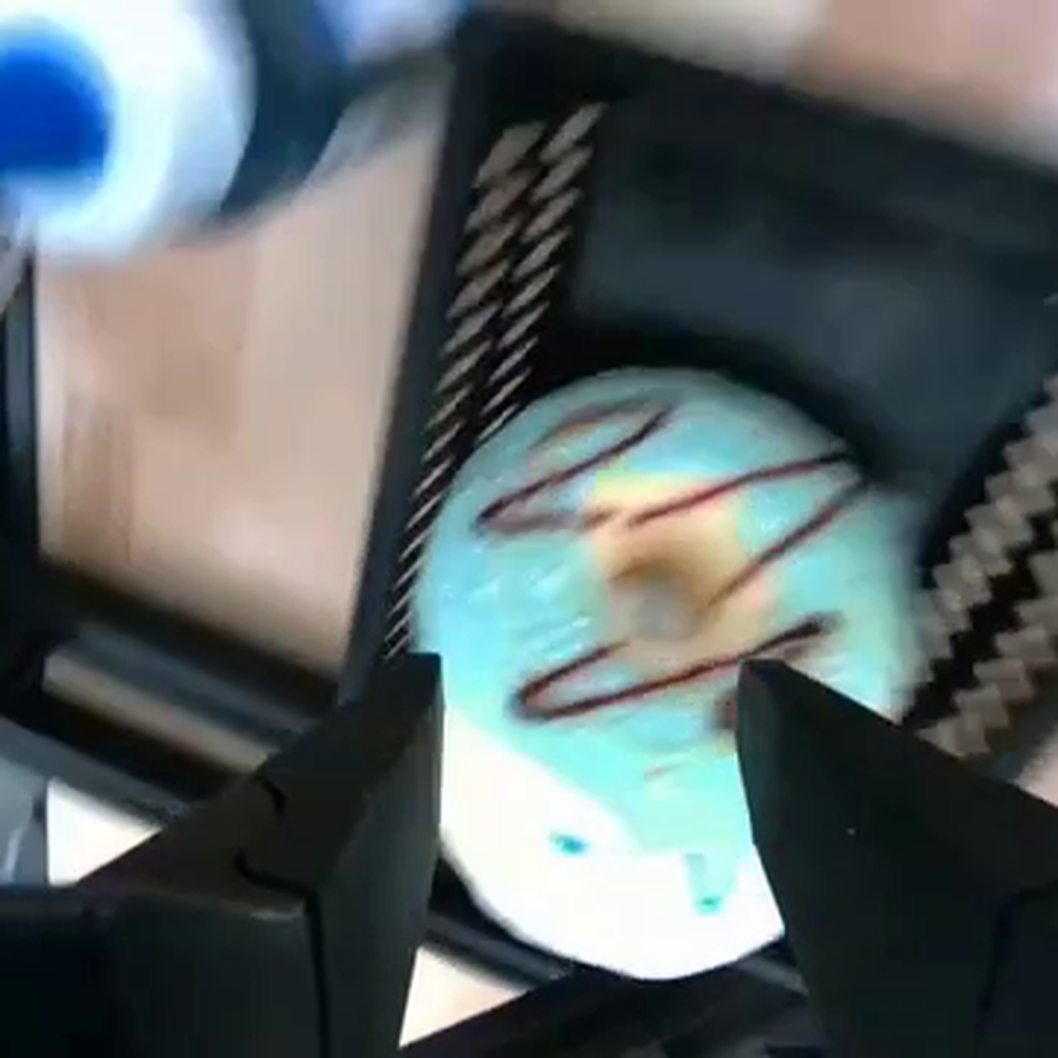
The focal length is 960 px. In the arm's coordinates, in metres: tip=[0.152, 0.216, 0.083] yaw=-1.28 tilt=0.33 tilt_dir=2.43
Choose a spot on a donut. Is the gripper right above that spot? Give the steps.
Donut: at (668, 542)
Going straight down, the gripper lands at: (663, 497)
Error right in the image ≈ 0.001 m
Error up in the image ≈ -0.007 m
Image right, in the arm's axes = (cos(yaw), sin(yaw)) = (cos(-1.28), sin(-1.28)) = (0.287, -0.958)
Image up, in the arm's axes = (-sin(yaw), cos(yaw)) = (0.958, 0.287)
Move = error right * image right + error up * image up = 0.001 * (0.287, -0.958) + (-0.007) * (0.958, 0.287) = (-0.006, -0.003) m
Goal = tip + move = (0.152, 0.216) + (-0.006, -0.003) = (0.146, 0.213) m
Length of the move = sqrt((-0.006)^2 + (-0.003)^2) = 0.007 m
Lined up (within 0.02 m)? 0.007 < 0.02, so yes
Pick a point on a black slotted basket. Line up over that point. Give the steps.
Black slotted basket: at (1027, 324)
Going straight down, the gripper lands at: (663, 497)
Error right in the image ≈ 0.054 m
Error up in the image ≈ 0.019 m
Image right, in the arm's axes = (cos(yaw), sin(yaw)) = (cos(-1.28), sin(-1.28)) = (0.287, -0.958)
Image up, in the arm's axes = (-sin(yaw), cos(yaw)) = (0.958, 0.287)
Move = error right * image right + error up * image up = 0.054 * (0.287, -0.958) + 0.019 * (0.958, 0.287) = (0.034, -0.046) m
Goal = tip + move = (0.152, 0.216) + (0.034, -0.046) = (0.186, 0.170) m
Length of the move = sqrt(0.034^2 + (-0.046)^2) = 0.057 m
Lined up to begin with (within 0.02 m)? 0.057 >= 0.02, so no
